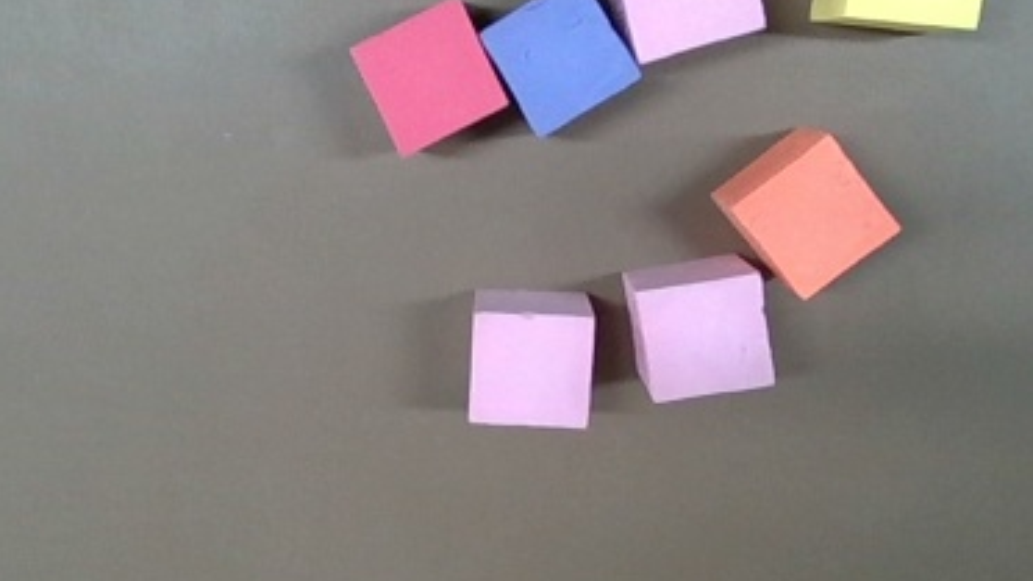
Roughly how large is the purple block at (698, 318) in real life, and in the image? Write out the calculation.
Physical size ≈ 6.8 cm
Opposite edges: (690, 263), (709, 393)
Apparent size = √((709 - 690)² + (393 - 263)²) = 131 px
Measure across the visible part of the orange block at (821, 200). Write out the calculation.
Physical size ≈ 6.2 cm
Opposite edges: (756, 251), (857, 173)
Apparent size = √((857 - 756)² + (251 - 173)²) = 128 px
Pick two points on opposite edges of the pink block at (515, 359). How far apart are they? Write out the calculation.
Physical size ≈ 6.2 cm
Opposite edges: (473, 359), (592, 359)
Apparent size = 592 - 473 = 119 px
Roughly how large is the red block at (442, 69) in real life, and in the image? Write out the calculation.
Physical size ≈ 5.9 cm
Opposite edges: (374, 104), (481, 50)
Apparent size = √((481 - 374)² + (104 - 50)²) = 120 px
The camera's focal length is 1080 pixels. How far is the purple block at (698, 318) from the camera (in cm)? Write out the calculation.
Depth = focal length × physical size / apparent size = 1080 × 6.8 / 131 = 56.1 cm
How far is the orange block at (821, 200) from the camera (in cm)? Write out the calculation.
Depth = focal length × physical size / apparent size = 1080 × 6.2 / 128 = 52.3 cm
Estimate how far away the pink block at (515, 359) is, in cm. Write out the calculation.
Depth = focal length × physical size / apparent size = 1080 × 6.2 / 119 = 56.3 cm
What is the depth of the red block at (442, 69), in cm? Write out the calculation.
Depth = focal length × physical size / apparent size = 1080 × 5.9 / 120 = 53.1 cm
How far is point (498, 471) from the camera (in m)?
0.63
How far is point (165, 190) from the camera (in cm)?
61.0
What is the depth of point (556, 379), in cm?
55.8
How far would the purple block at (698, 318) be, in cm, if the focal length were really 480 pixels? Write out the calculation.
Depth = focal length × physical size / apparent size = 480 × 6.8 / 131 = 24.9 cm
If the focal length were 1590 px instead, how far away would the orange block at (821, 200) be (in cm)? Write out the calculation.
Depth = focal length × physical size / apparent size = 1590 × 6.2 / 128 = 77.0 cm
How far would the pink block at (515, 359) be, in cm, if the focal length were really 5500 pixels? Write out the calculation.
Depth = focal length × physical size / apparent size = 5500 × 6.2 / 119 = 286.6 cm
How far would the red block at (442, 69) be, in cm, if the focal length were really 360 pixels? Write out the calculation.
Depth = focal length × physical size / apparent size = 360 × 5.9 / 120 = 17.7 cm
